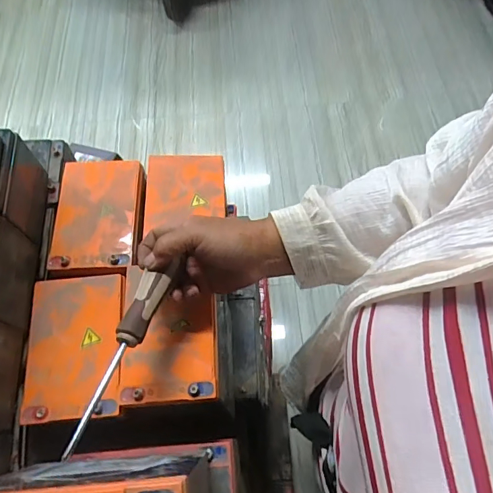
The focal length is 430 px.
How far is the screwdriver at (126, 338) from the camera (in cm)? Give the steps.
Edges: (183, 256), (61, 458)
Actual size across the view ≈ 20.7 cm
Apparent size = √((183 - 61)² + (458 - 256)²) = 236 px
Depth = focal length · actual size / apparent size = 430 · 20.7 / 236 = 37.7 cm
